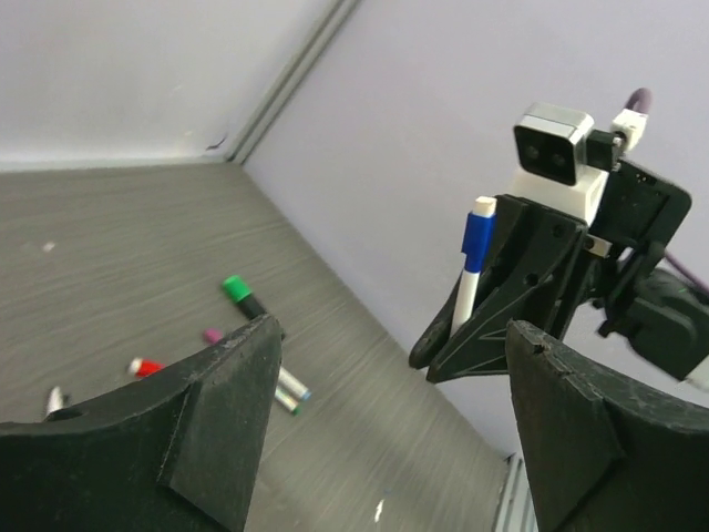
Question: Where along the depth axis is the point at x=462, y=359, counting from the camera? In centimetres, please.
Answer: roughly 26.3 centimetres

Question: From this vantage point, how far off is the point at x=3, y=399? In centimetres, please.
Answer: roughly 40.1 centimetres

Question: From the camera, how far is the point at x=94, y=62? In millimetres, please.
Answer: roughly 553 millimetres

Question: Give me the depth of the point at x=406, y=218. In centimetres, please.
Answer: roughly 79.4 centimetres

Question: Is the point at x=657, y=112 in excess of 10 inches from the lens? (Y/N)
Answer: Y

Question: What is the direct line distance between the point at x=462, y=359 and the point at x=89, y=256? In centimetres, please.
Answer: roughly 45.0 centimetres

